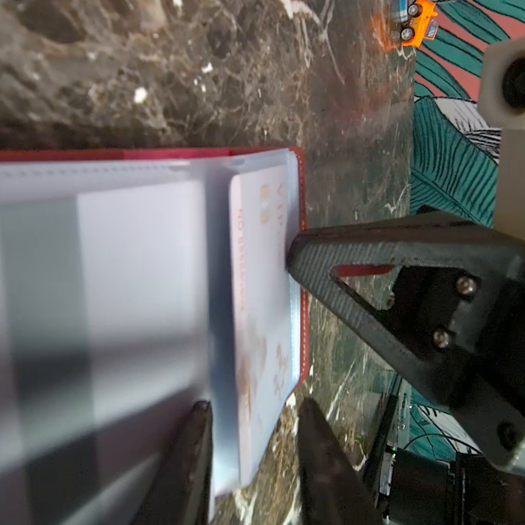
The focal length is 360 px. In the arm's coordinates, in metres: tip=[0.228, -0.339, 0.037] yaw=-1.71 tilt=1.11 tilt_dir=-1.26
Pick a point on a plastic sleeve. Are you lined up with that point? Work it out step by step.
Plastic sleeve: pixel (220, 247)
Going straight down, the gripper lands at: (219, 406)
Error right in the picture ≈ 0.001 m
Error up in the picture ≈ 0.042 m
Picture right, in the arm's axes = (cos(yaw), sin(yaw)) = (cos(-1.71), sin(-1.71)) = (-0.139, -0.990)
Picture up, in the arm's axes = (-sin(yaw), cos(yaw)) = (0.990, -0.139)
Move = error right × picture right + error up × picture up = 0.001 × (-0.139, -0.990) + 0.042 × (0.990, -0.139) = (0.041, -0.007) m
Goal = tip + move = (0.228, -0.339) + (0.041, -0.007) = (0.269, -0.346) m
Distance to move = √(0.041² + (-0.007)²) = 0.042 m
Lined up (within 0.02 m)? 0.042 ≥ 0.02, so no
